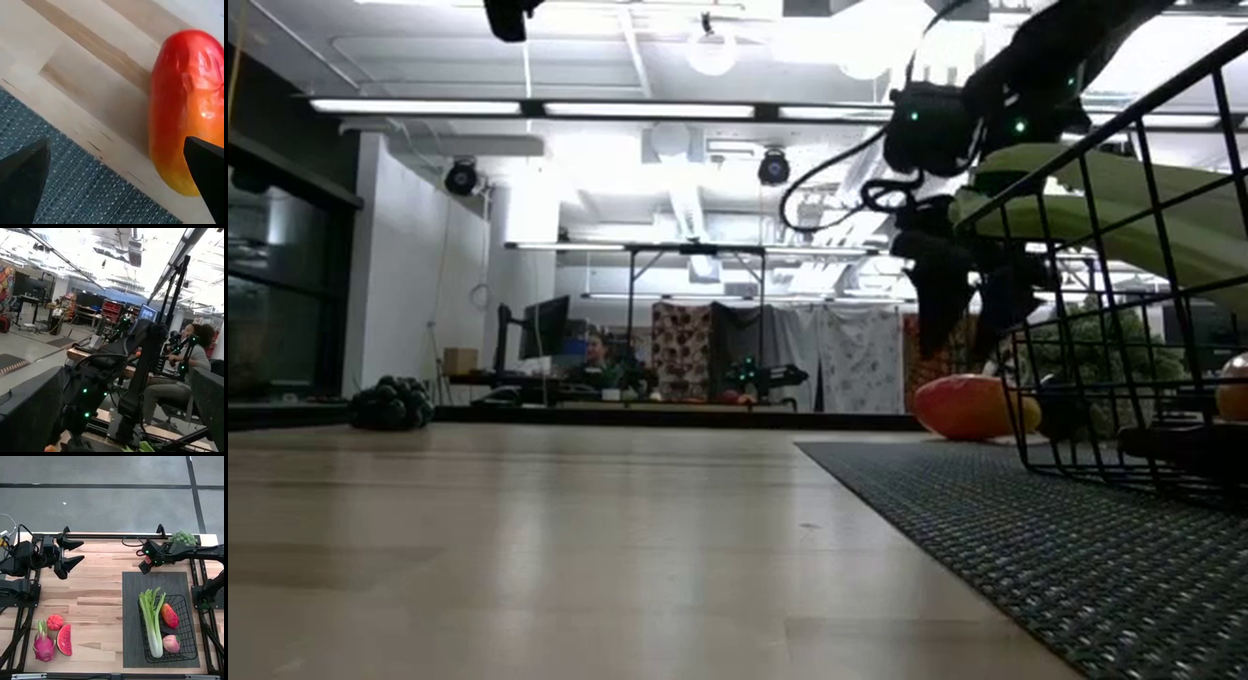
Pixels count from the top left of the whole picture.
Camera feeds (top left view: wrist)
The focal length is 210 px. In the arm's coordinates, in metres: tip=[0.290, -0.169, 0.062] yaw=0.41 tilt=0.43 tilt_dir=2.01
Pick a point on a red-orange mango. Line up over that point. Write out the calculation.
Red-orange mango: pixel (195, 104)
Going straight down, the gripper lands at: (114, 136)
Offset right in the picture ≈ 0.047 m
Offset up in the picture ≈ 0.023 m
Picture right, in the arm's axes = (cos(yaw), sin(yaw)) = (cos(0.41), sin(0.41)) = (0.917, 0.399)
Picture up, in the arm's axes = (-sin(yaw), cos(yaw)) = (-0.399, 0.917)
Move = offset right · picture right + offset up · picture up = 0.047 · (0.917, 0.399) + 0.023 · (-0.399, 0.917) = (0.034, 0.040) m
Goal = tip + move = (0.290, -0.169) + (0.034, 0.040) = (0.324, -0.129) m
Distance to move = √(0.034² + 0.040²) = 0.052 m
Lined up already (within 0.02 m)? 0.052 ≥ 0.02, so no
